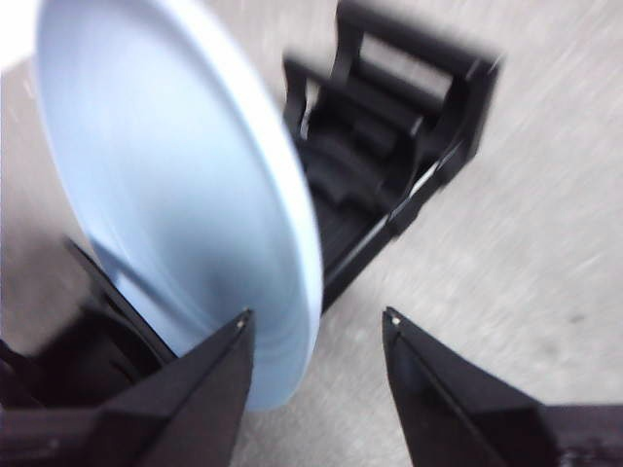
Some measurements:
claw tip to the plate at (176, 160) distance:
11.8 cm.
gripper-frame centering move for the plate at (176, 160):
Left by 6.7 cm / up by 3.2 cm.
